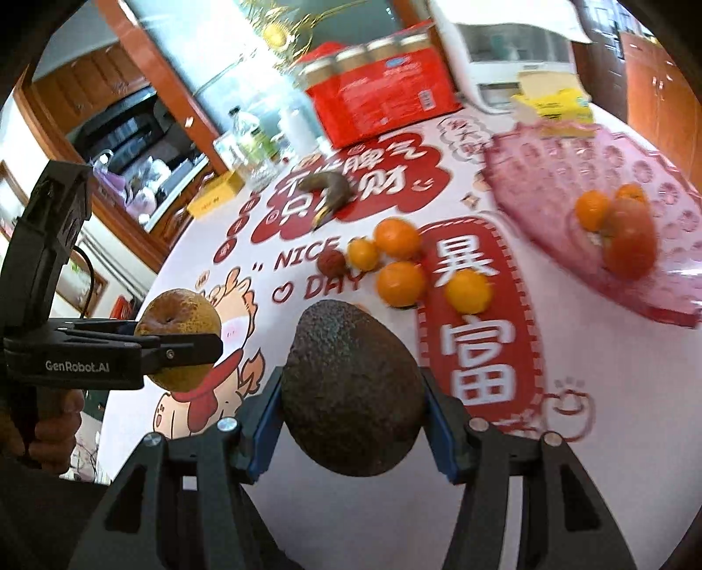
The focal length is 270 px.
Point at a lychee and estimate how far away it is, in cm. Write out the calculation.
Pixel: (331, 263)
Edges: (329, 248), (333, 278)
Size in pixels = √((333 - 329)² + (278 - 248)²) = 30 px
Physical size ≈ 3.1 cm
Distance from the camera = focal length · physical size / size in pixels = 270 · 3.1 / 30 = 27.9 cm
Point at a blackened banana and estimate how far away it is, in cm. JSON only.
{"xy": [329, 188], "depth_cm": 35.1}
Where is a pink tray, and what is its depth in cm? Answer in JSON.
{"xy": [548, 211], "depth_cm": 20.1}
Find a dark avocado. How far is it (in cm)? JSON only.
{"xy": [351, 390], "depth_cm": 8.7}
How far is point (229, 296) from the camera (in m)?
0.35
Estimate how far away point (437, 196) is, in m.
0.29
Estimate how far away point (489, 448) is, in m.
0.06
